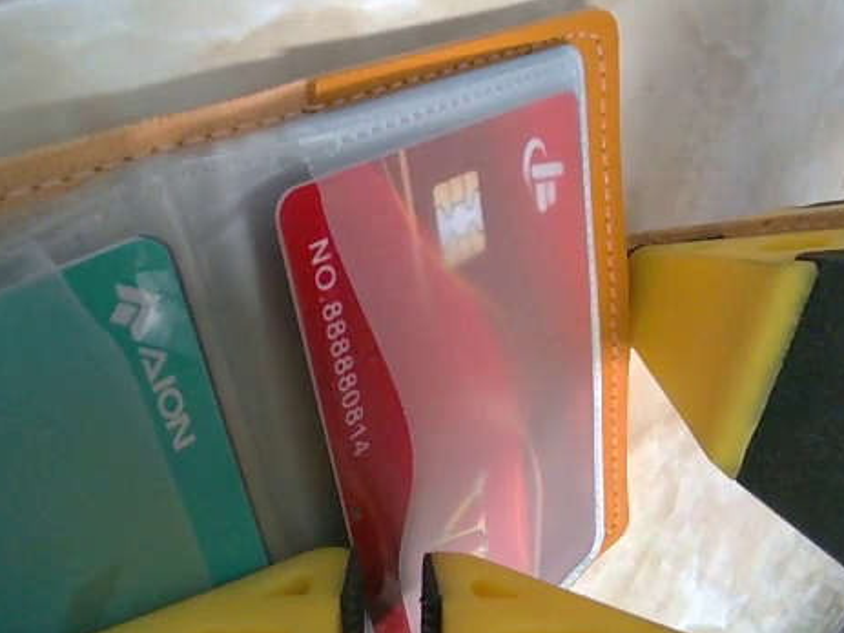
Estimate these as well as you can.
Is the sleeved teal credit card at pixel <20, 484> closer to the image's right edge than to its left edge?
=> No.
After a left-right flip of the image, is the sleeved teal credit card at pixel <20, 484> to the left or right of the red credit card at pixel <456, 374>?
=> Right.
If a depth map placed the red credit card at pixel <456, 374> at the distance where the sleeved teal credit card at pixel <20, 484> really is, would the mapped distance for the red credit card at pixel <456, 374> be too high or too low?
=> Too low.
